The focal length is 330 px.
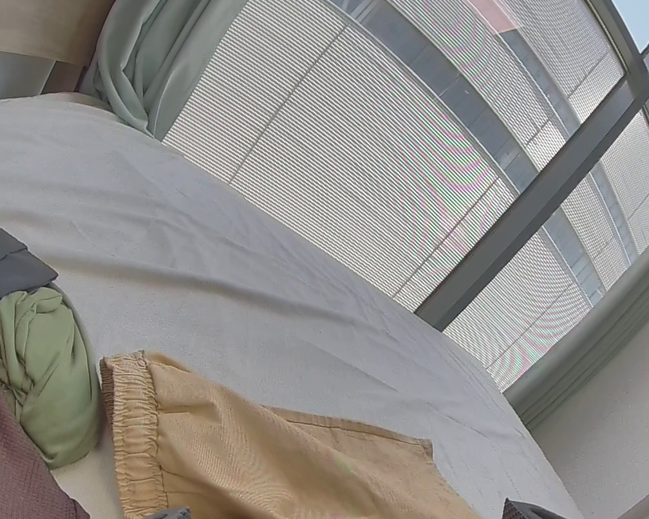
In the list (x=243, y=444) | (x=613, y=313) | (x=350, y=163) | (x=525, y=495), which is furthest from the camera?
(x=613, y=313)

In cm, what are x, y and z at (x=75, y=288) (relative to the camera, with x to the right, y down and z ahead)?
(-25.3, 1.7, 29.3)

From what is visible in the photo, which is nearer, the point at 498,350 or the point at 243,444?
the point at 243,444

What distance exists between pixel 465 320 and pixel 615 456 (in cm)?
118.9

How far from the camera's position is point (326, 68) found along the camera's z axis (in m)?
1.094

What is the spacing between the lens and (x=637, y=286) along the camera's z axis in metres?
1.374

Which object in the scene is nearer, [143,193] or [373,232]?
[143,193]

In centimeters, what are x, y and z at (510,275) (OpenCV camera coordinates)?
(85.4, 4.5, 141.9)

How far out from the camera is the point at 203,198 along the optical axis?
2.571 ft

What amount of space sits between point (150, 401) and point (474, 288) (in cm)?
142.6

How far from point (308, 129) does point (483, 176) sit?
2.414ft

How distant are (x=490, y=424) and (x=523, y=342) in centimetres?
99.1

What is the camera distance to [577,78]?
1.212 metres

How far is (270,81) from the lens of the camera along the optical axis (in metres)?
1.086

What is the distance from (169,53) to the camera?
873 millimetres

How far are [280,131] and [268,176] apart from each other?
0.164 meters

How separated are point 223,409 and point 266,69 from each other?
1.137 metres

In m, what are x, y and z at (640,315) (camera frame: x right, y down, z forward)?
(1.830, 0.209, 1.436)

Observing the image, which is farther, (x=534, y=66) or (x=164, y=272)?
(x=534, y=66)

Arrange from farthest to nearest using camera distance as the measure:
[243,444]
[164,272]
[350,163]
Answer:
[350,163] > [164,272] > [243,444]

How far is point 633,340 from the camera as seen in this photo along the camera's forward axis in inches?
58.14

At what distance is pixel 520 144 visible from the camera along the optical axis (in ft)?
4.250

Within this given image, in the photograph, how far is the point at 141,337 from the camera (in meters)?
0.302
